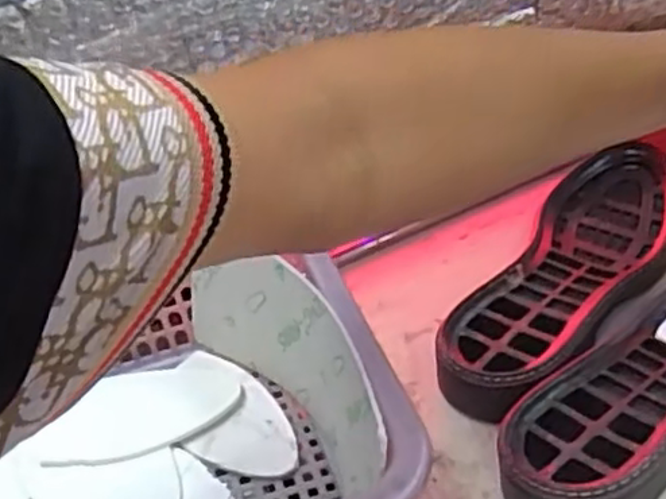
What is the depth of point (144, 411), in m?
0.462
